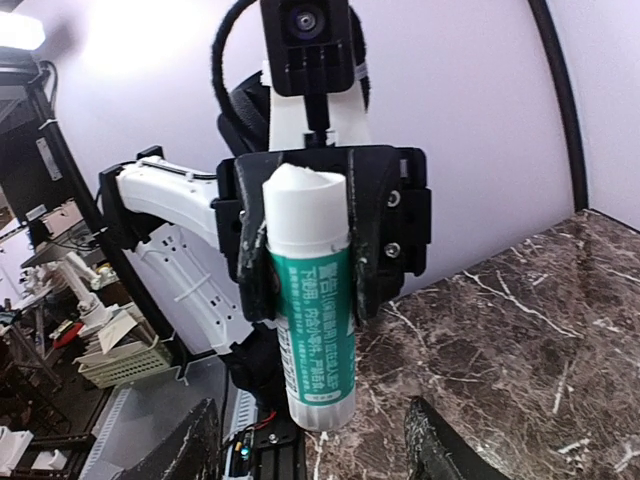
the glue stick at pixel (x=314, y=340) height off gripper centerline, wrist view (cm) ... up by 2.3
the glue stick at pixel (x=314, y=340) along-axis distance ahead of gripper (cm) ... 0.8
